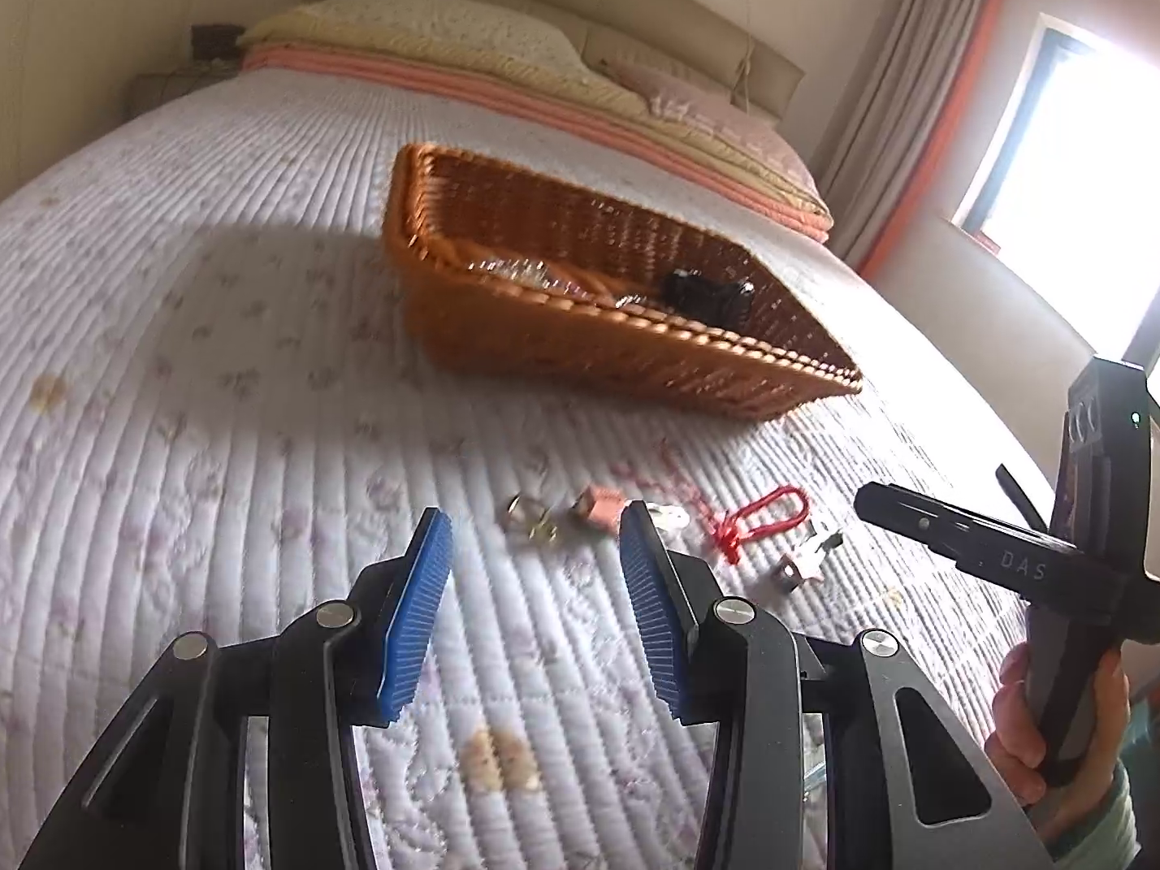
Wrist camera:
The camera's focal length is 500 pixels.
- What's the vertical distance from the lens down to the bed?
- 138 millimetres
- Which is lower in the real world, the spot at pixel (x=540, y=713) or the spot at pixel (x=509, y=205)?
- The spot at pixel (x=540, y=713)
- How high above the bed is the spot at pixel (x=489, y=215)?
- 30 millimetres
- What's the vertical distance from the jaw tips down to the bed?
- 37 millimetres
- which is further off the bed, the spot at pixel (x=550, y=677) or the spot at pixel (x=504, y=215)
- The spot at pixel (x=504, y=215)
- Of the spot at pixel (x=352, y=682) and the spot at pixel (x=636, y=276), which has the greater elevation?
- The spot at pixel (x=352, y=682)
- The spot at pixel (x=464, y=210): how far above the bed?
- 29 millimetres
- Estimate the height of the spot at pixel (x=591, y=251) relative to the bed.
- 25 millimetres
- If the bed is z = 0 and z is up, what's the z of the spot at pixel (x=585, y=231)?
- 37 millimetres
